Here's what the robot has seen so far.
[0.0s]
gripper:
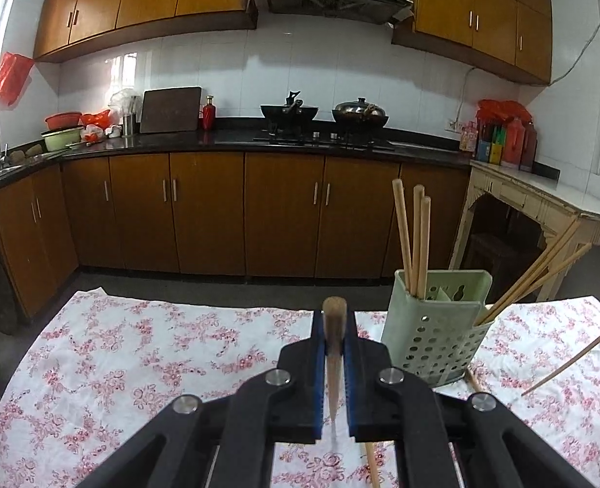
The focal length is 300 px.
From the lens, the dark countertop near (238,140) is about 1.4 metres away.
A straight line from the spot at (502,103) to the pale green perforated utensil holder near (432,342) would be 2.2 metres long.
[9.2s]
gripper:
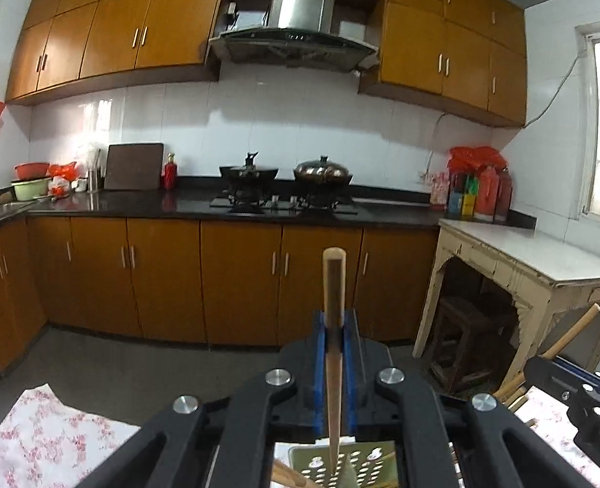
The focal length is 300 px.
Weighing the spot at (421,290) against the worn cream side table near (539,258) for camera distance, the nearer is the worn cream side table near (539,258).
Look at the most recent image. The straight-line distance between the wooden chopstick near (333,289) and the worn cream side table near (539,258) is 1.1 metres.
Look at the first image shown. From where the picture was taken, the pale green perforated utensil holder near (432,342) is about 0.3 metres away.
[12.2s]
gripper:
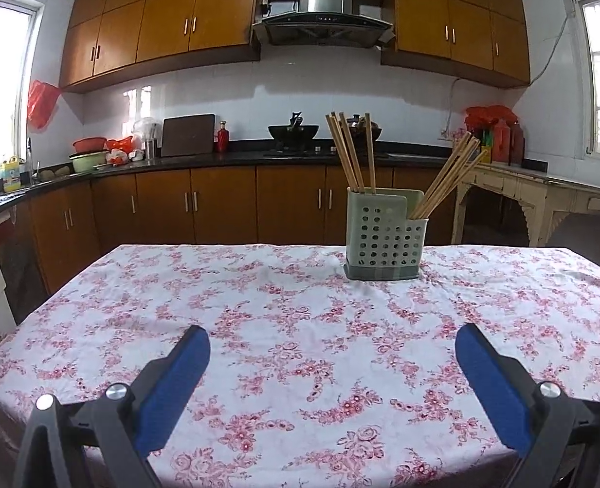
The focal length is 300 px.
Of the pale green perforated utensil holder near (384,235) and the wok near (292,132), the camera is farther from the wok.
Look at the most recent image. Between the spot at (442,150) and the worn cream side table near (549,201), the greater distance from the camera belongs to the spot at (442,150).
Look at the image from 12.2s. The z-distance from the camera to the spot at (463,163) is 0.4 metres.
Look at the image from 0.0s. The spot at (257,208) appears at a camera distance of 1.5 metres.
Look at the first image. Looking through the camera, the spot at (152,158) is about 1.3 metres away.
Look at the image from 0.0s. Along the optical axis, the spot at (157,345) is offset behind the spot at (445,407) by 0.3 metres.
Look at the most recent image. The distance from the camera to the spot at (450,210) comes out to 1.7 metres.
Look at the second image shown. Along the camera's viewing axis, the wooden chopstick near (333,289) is 0.1 metres out.
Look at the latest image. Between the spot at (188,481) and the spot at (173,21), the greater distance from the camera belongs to the spot at (173,21).
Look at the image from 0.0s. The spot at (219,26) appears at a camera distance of 1.4 metres.
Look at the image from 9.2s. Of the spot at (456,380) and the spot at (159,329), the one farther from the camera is the spot at (159,329).
